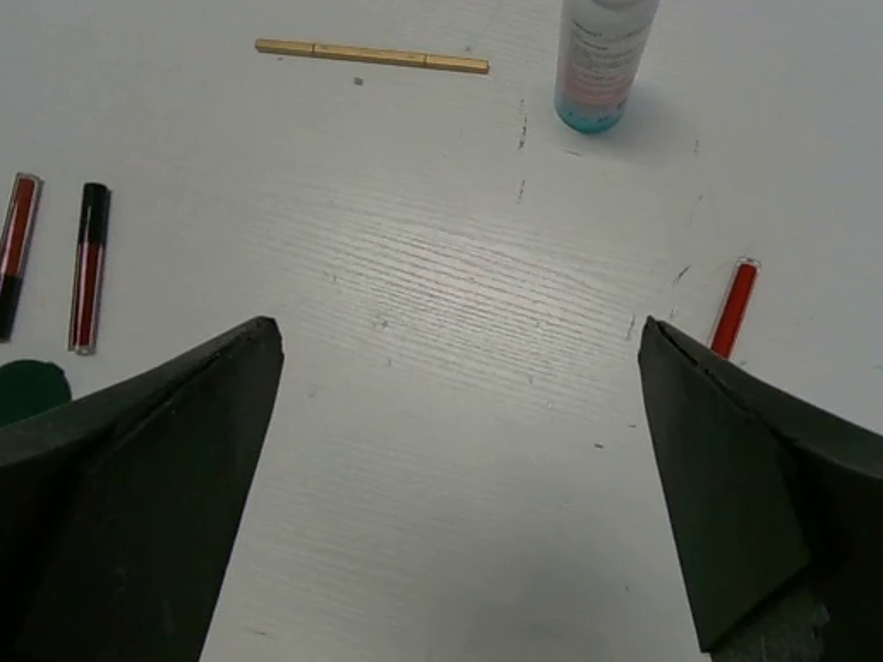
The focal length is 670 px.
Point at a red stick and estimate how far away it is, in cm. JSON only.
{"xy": [731, 307], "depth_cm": 37.9}
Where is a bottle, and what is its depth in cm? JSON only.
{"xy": [606, 31], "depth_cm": 30.8}
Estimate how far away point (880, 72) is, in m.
0.41
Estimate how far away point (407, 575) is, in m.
0.36
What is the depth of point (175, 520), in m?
0.10
